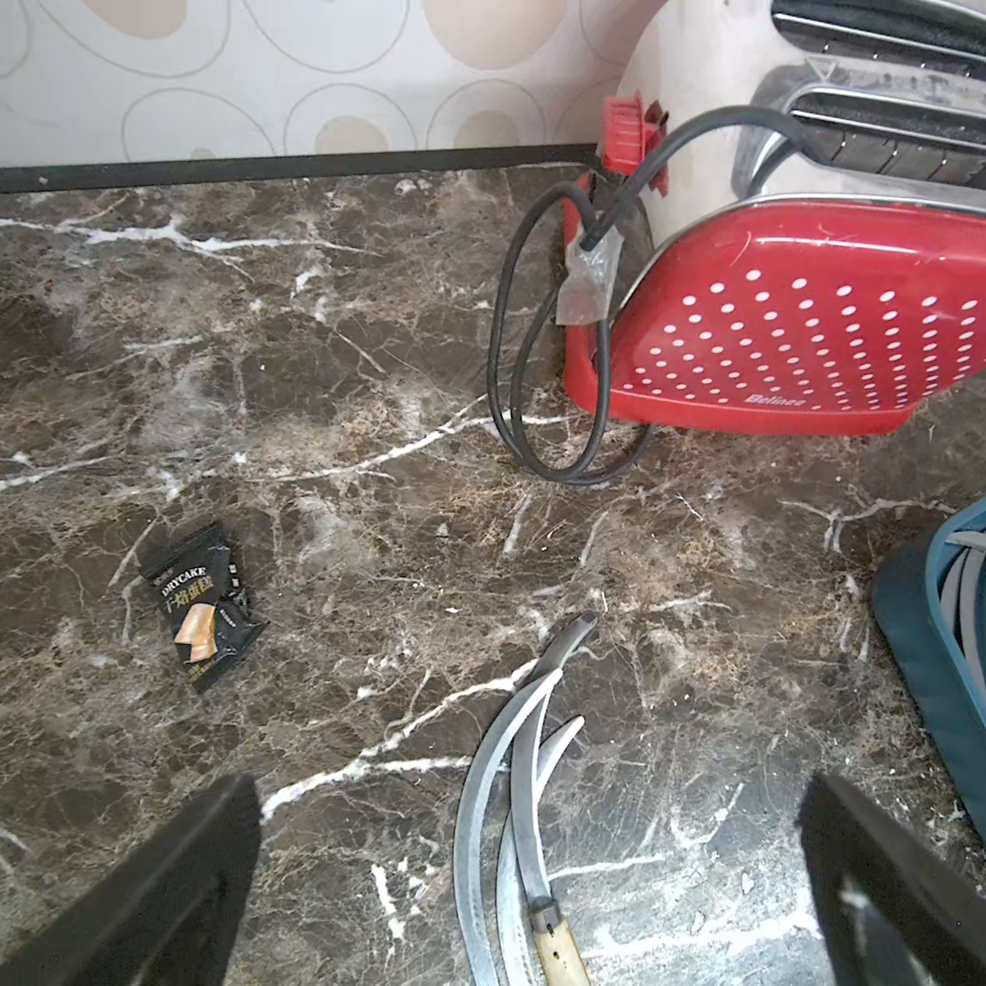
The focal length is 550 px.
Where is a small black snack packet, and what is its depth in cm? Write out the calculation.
Pixel: (195, 580)
Edges: (179, 545), (233, 664)
Span in pixels = sqrt((233 - 179)^2 + (664 - 545)^2) = 131 px
Physical span ≈ 7.5 cm
Distance = focal length * physical span / span in pixels = 550 * 7.5 / 131 = 31.5 cm
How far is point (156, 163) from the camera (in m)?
0.419
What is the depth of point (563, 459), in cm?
40.0
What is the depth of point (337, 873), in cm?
31.5
